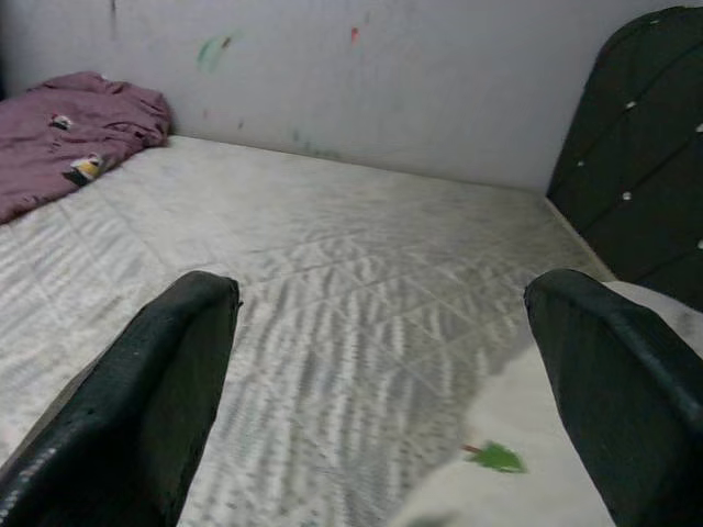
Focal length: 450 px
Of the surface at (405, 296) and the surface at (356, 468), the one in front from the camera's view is the surface at (356, 468).
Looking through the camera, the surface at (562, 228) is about 1232 millimetres away.
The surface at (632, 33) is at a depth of 1124 millimetres.
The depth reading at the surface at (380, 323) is 750 millimetres.
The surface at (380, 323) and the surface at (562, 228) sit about 740 millimetres from each other.
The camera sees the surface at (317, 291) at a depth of 803 millimetres.
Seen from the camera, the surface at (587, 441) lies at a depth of 82 millimetres.
